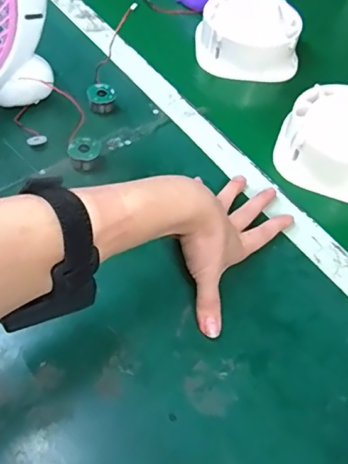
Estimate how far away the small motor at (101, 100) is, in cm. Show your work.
Endpoints: (101, 83), (101, 114)
Real span ≈ 3.6 cm
Span in the image = 114 − 83 = 31 px
Focal length ≈ 470 px
Depth = focal length × real span / span in the image = 470 × 3.6 / 31 = 54.6 cm
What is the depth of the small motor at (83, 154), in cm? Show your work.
Endpoints: (83, 137), (83, 171)
Real span ≈ 3.6 cm
Span in the image = 171 − 137 = 34 px
Depth = focal length × real span / span in the image = 470 × 3.6 / 34 = 49.8 cm
